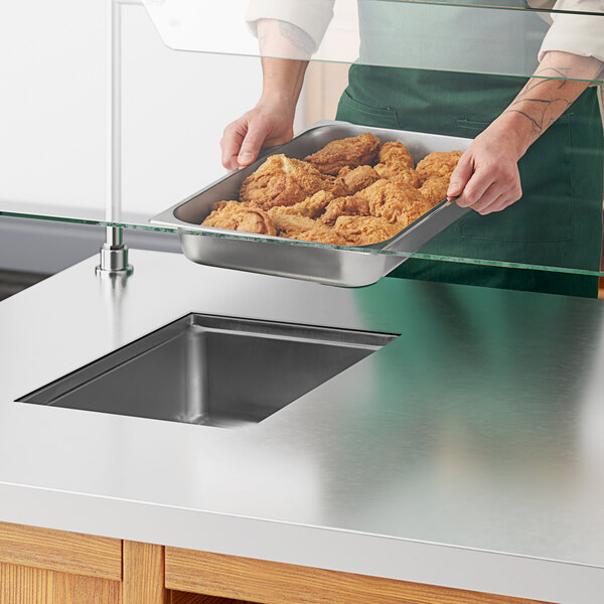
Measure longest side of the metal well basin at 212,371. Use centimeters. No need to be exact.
Somewhere around 56 centimeters.
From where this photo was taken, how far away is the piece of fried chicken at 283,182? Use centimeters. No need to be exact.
The piece of fried chicken at 283,182 sits about 211 centimeters away.
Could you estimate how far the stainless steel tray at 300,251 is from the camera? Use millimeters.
Roughly 2228 millimeters from the viewpoint.
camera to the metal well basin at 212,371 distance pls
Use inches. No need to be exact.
Approximately 102 inches.
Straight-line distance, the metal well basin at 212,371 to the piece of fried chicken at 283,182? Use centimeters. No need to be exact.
approx 56 centimeters
